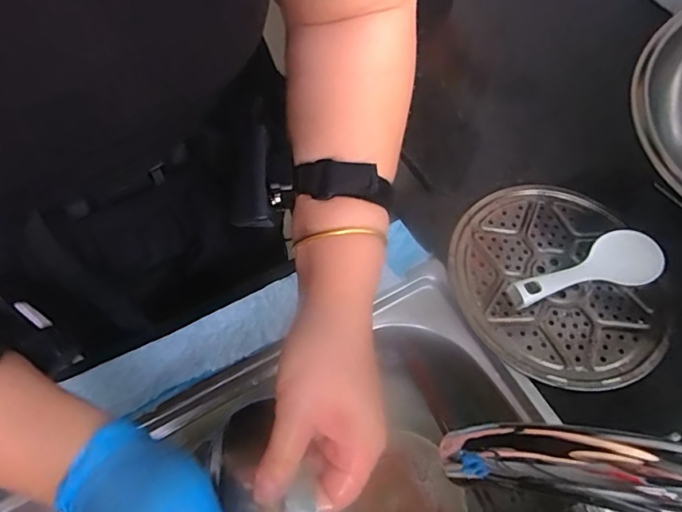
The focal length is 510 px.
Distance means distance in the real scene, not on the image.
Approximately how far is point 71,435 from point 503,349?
401 millimetres

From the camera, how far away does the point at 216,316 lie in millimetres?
551

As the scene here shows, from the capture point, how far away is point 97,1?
19.8cm

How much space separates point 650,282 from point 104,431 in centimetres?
55.9

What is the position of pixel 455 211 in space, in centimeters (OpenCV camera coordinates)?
(14.0, -5.5, 62.6)

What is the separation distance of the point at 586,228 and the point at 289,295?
0.362m

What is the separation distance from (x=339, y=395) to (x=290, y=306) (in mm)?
259

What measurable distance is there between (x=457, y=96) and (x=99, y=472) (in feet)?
2.136

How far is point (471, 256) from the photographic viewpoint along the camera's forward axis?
0.589 metres

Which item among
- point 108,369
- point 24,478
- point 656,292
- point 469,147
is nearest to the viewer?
point 24,478

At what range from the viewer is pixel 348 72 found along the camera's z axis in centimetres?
33.0

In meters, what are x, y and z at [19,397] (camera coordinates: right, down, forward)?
(-0.190, 0.083, 0.300)

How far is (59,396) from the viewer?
0.310 m

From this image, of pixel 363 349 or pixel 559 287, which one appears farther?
pixel 559 287

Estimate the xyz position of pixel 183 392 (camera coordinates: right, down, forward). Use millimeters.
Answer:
(-156, 135, 506)

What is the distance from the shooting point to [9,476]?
0.940ft

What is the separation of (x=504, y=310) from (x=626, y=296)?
141 millimetres

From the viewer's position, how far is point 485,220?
61.4 centimetres

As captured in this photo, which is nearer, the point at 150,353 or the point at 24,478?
the point at 24,478

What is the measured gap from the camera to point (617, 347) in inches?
21.45

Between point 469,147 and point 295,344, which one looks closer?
point 295,344

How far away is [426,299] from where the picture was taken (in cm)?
56.5

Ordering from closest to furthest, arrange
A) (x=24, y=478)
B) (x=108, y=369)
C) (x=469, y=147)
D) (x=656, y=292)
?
(x=24, y=478)
(x=108, y=369)
(x=656, y=292)
(x=469, y=147)
